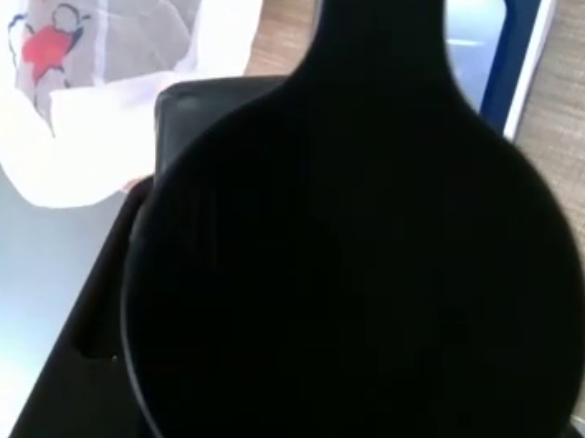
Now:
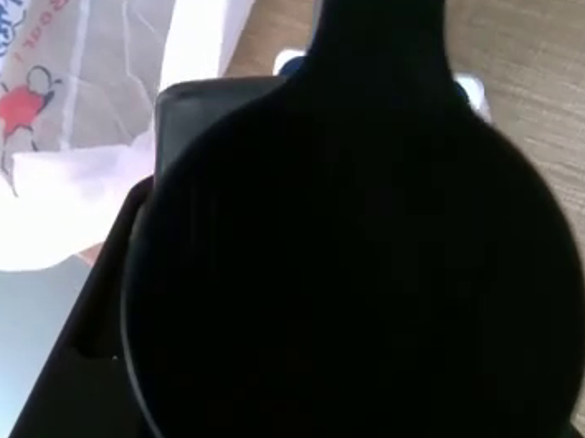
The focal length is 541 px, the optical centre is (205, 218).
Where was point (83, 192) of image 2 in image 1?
[122, 124]
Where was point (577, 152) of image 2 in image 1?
out of view
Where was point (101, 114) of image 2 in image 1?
[134, 47]
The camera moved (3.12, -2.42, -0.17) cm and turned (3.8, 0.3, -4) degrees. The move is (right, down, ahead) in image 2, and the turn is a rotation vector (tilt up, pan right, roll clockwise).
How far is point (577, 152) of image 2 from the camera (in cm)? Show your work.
Match in image 1: out of view, so can't triangulate
Depth by eye ≈ 25.4 cm
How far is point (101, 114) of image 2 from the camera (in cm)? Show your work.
Match in image 1: (134, 47)
Lens distortion: small
Corrected for the turn = (134, 47) rotated by (-3.8, -0.3, 4) degrees = (143, 81)
Shift in x = 143 − 101 = 42 px
Pixels from centre = 143 − 205 = -62 px
Depth = (focal length × move right − pixels from centre × move ahead) / shift = (541 × 3.12 − (-62) × (-0.17)) / 42 = (1687.92 − 10.54) / 42 = 1677.38 / 42 = 39.9 cm
